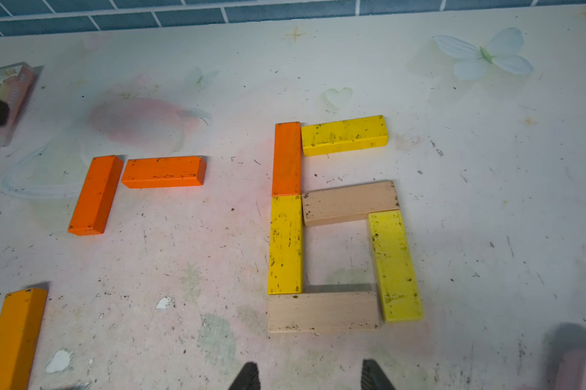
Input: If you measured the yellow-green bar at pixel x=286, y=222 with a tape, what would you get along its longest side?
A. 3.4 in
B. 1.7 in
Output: A
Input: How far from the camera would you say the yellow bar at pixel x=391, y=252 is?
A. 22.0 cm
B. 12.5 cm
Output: A
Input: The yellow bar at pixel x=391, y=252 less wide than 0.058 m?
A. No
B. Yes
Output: B
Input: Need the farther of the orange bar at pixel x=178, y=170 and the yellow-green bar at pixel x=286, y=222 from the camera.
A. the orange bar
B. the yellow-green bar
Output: A
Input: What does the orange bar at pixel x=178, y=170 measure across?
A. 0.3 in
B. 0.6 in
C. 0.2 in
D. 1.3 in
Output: D
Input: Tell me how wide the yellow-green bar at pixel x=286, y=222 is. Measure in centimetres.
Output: 2.9 cm.
